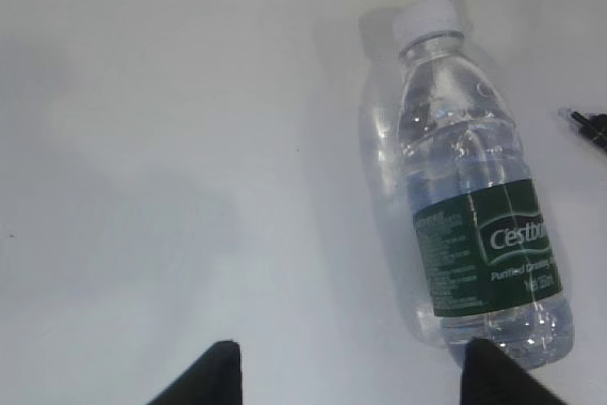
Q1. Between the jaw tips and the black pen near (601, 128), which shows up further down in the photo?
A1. the jaw tips

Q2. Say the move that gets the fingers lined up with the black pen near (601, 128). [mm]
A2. right: 135 mm, up: 26 mm

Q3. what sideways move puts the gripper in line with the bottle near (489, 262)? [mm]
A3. right: 62 mm

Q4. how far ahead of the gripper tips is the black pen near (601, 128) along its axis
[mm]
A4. about 184 mm

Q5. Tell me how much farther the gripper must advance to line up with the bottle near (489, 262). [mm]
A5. about 111 mm

